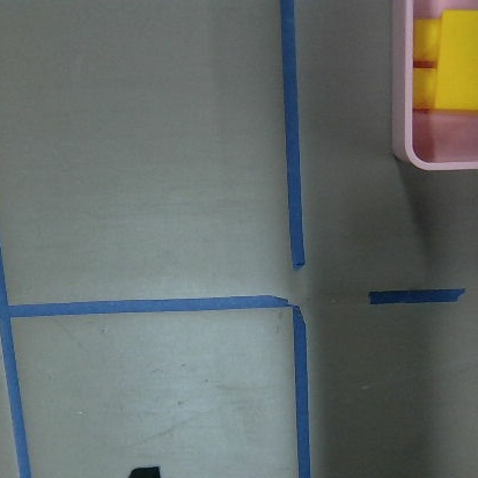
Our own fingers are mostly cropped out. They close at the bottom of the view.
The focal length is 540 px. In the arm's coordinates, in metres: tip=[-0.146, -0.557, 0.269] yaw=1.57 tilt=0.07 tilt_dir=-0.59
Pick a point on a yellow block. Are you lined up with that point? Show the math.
Yellow block: at (460, 41)
Spot straight below the gripper: (314, 296)
Gap right in the image ≈ 0.099 m
Gap up in the image ≈ 0.183 m
Image right, in the arm's axes = (cos(yaw), sin(yaw)) = (cos(1.57), sin(1.57)) = (0.001, 1.000)
Image up, in the arm's axes = (-sin(yaw), cos(yaw)) = (-1.000, 0.001)
Move = gap right × image right + gap up × image up = 0.099 × (0.001, 1.000) + 0.183 × (-1.000, 0.001) = (-0.183, 0.099) m
Target = tip + move = (-0.146, -0.557) + (-0.183, 0.099) = (-0.329, -0.458) m
Length of the move = √((-0.183)² + 0.099²) = 0.208 m
Lined up (within 0.02 m)? 0.208 ≥ 0.02, so no
